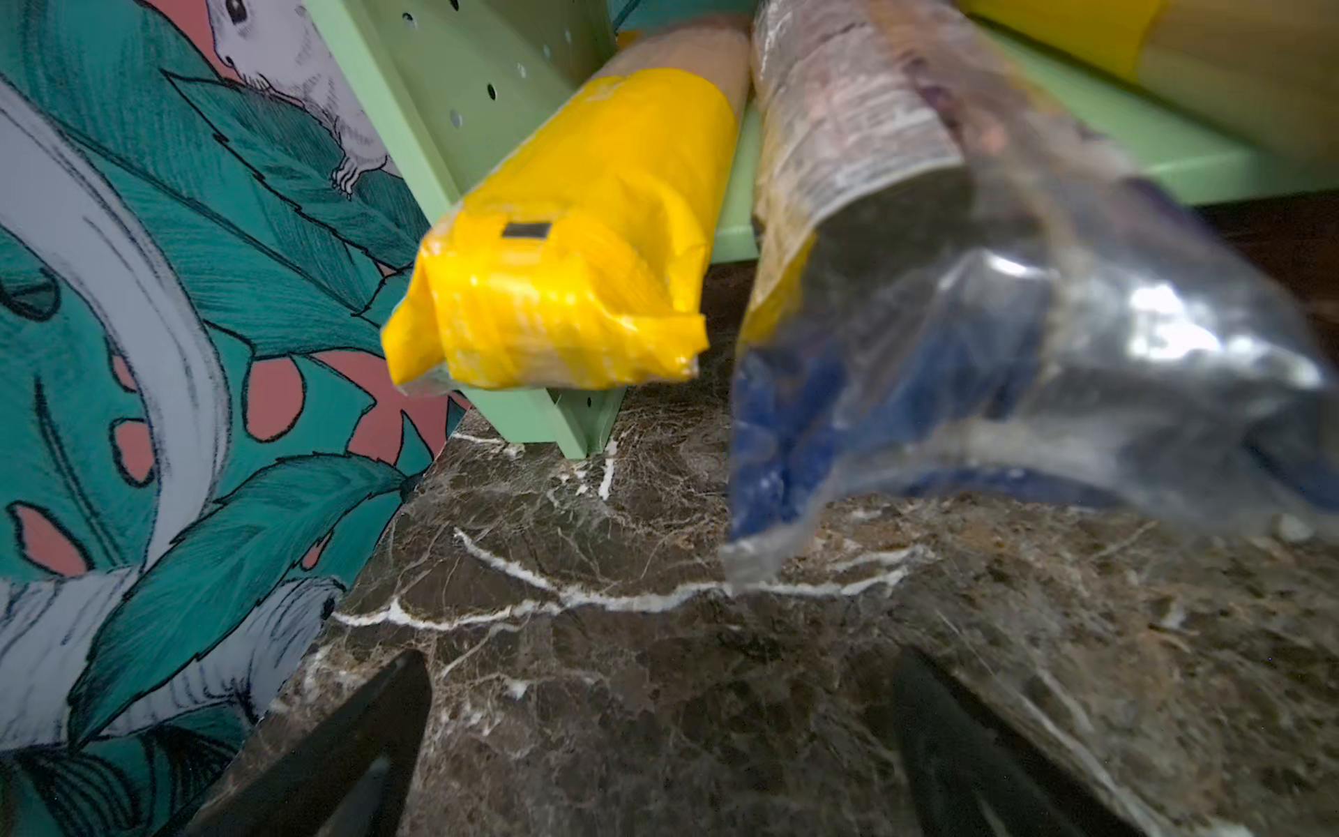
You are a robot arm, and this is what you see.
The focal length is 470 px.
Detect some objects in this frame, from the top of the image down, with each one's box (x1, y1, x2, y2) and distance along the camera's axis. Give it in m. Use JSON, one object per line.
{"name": "clear plastic bag", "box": [725, 0, 1339, 582], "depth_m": 0.053}
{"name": "green metal shelf", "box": [306, 0, 1339, 458], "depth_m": 0.175}
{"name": "yellow package", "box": [382, 67, 738, 389], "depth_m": 0.087}

